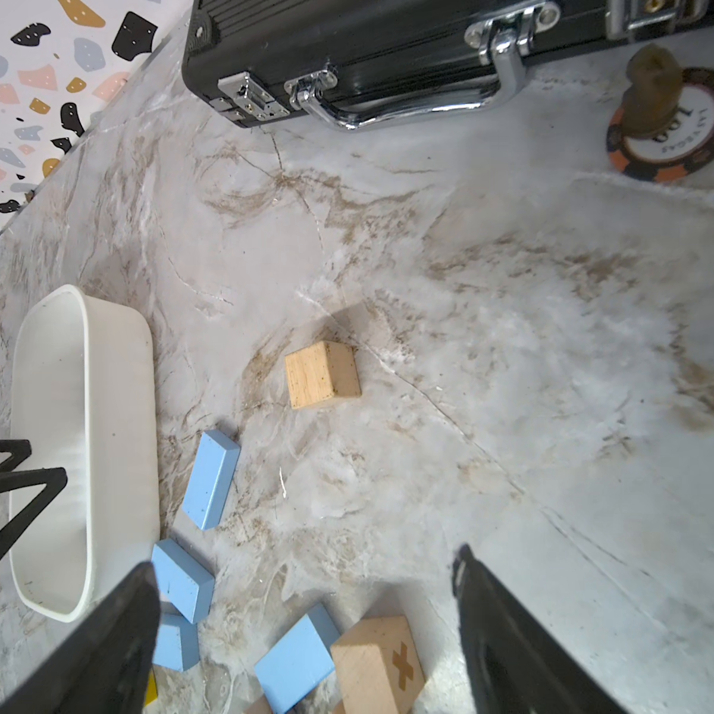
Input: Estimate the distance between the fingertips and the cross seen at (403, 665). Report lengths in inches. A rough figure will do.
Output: 5 in
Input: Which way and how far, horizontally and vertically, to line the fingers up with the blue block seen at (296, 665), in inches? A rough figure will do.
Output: left: 0 in, down: 6 in
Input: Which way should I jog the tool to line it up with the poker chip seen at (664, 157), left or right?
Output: right
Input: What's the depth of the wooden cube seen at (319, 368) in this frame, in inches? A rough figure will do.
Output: 8 in
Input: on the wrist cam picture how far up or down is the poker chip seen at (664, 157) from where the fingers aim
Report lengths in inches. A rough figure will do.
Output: up: 3 in
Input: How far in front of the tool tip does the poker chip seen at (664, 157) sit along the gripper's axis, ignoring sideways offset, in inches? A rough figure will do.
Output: 4 in
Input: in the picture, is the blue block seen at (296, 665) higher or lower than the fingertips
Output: lower
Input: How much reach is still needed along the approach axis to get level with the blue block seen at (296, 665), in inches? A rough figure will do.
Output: 3 in
